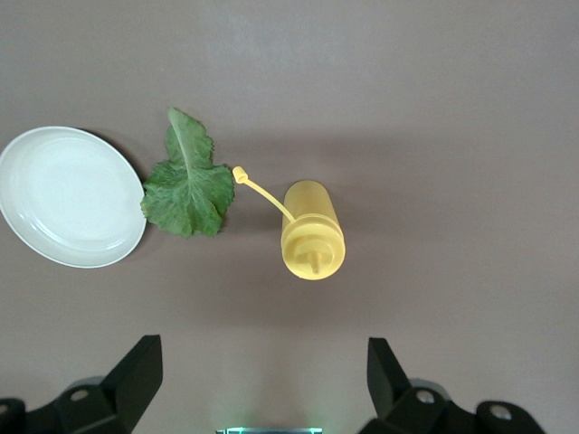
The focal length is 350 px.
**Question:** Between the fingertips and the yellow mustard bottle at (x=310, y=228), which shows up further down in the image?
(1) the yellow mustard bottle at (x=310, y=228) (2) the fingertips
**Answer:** 2

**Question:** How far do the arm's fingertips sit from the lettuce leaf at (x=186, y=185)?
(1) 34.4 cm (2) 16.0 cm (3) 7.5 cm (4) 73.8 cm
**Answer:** 1

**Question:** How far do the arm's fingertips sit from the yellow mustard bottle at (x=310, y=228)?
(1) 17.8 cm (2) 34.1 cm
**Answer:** 1

